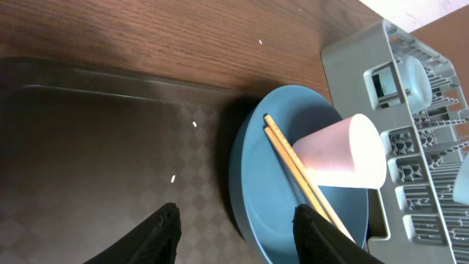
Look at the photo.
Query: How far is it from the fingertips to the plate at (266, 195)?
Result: 0.170 meters
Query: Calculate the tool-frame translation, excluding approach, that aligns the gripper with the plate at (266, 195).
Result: 0.033 meters right, 0.103 meters down
